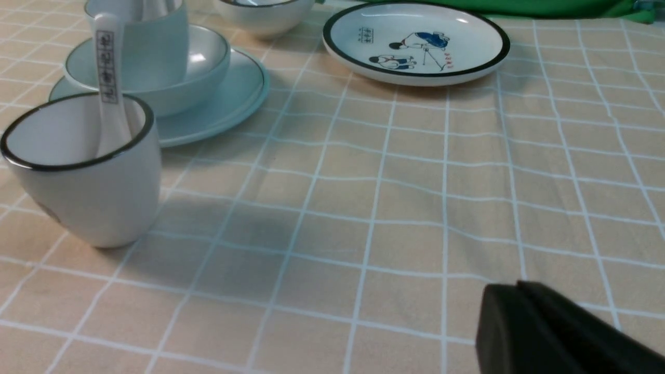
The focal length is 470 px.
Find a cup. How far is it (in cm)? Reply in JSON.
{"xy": [93, 190], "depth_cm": 24.4}
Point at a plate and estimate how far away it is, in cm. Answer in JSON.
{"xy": [407, 43], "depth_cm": 51.7}
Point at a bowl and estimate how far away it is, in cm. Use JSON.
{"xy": [172, 99], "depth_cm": 35.3}
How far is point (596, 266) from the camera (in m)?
0.297
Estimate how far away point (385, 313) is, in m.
0.266
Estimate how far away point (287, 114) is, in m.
0.415
